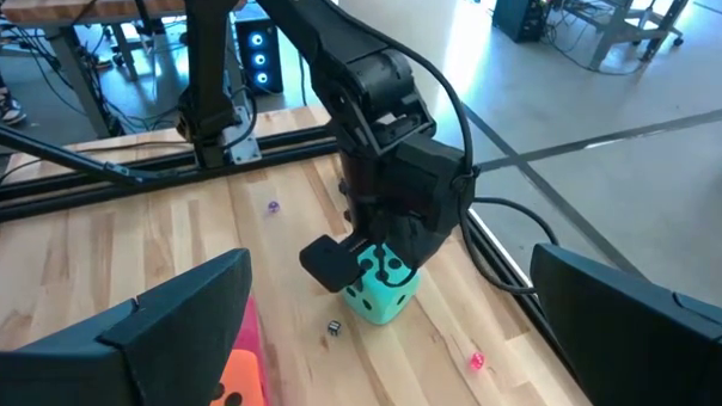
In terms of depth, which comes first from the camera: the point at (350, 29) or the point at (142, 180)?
point at (350, 29)
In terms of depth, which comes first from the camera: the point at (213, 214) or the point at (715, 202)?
point at (213, 214)
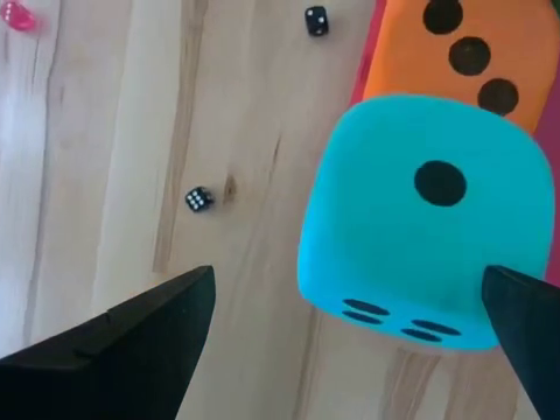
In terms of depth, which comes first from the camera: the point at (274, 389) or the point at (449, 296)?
point at (449, 296)
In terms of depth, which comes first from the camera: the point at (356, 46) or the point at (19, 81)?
point at (356, 46)
